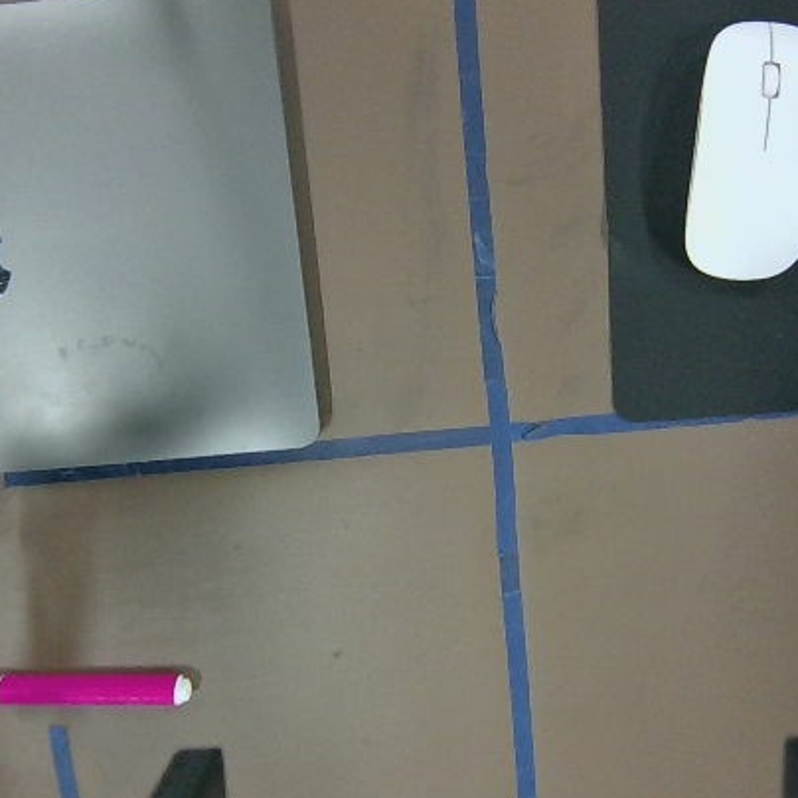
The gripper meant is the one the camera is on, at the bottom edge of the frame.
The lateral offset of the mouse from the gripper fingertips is 133mm right.
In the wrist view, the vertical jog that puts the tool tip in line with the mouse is 166mm up.
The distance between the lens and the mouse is 400mm.
